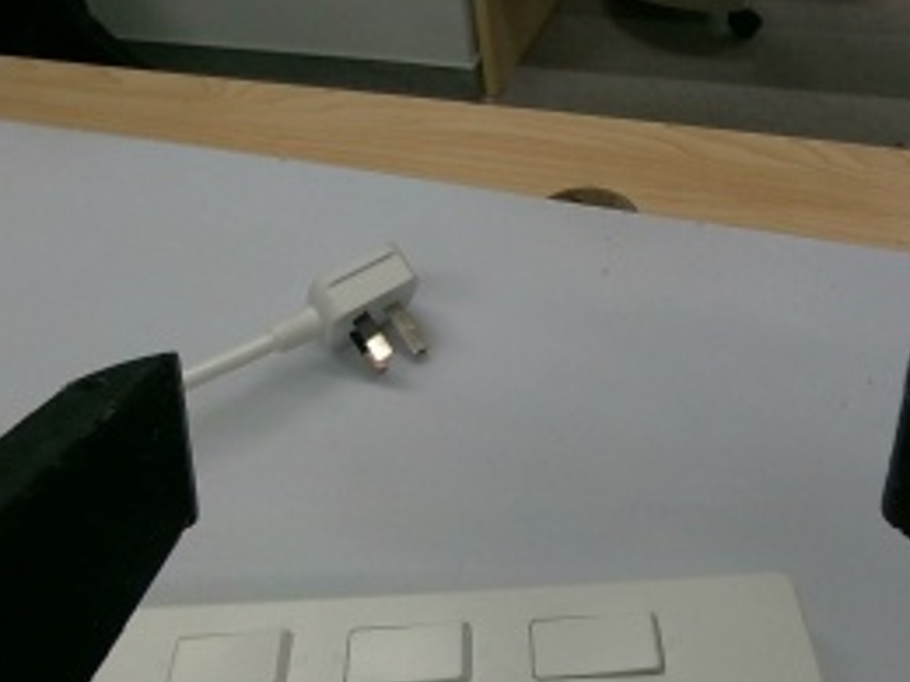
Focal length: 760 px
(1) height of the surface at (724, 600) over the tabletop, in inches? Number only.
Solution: 0.9
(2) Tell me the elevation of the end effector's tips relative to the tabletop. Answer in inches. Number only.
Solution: 4.7
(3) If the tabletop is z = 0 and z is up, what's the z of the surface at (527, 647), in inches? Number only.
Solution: 1.0
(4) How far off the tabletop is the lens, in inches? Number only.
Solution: 8.1
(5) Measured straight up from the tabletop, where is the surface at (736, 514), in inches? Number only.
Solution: 0.0
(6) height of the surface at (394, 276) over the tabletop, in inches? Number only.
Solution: 1.2
